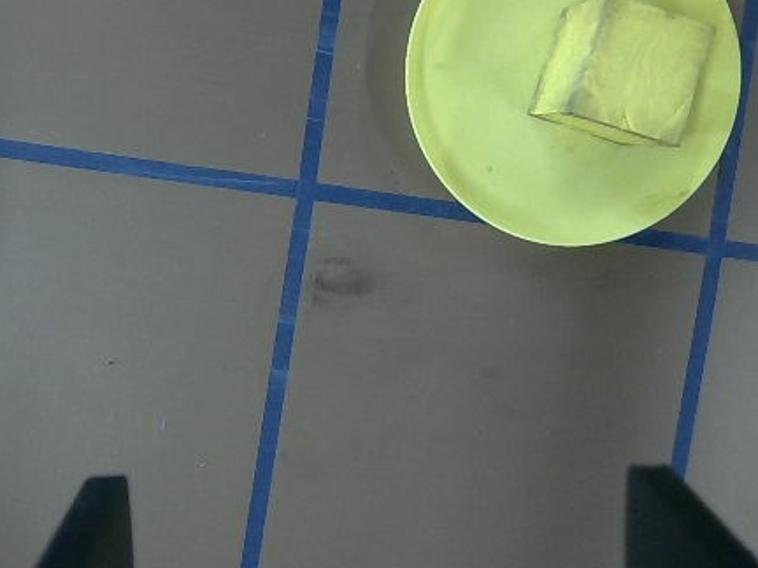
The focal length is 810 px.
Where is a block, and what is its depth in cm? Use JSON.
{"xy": [620, 74], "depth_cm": 39.4}
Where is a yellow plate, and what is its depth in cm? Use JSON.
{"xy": [558, 186], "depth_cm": 45.3}
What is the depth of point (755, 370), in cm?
47.2
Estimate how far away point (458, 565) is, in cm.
46.7
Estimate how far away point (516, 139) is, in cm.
45.3
